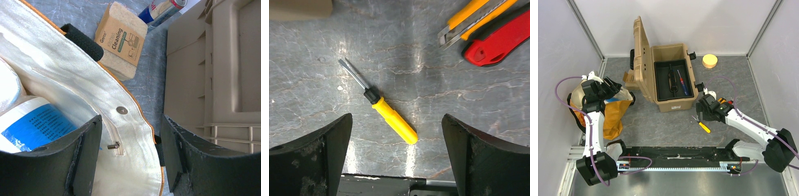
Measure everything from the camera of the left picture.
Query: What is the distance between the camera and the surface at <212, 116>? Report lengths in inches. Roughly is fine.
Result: 10 in
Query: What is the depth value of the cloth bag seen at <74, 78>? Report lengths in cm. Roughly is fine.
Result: 15 cm
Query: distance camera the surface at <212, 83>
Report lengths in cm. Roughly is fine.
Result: 26 cm
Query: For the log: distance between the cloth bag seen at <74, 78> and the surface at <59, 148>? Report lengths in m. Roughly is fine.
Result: 0.09 m
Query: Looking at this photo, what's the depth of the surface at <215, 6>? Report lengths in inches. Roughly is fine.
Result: 11 in
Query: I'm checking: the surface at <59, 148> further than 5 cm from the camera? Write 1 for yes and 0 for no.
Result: 1
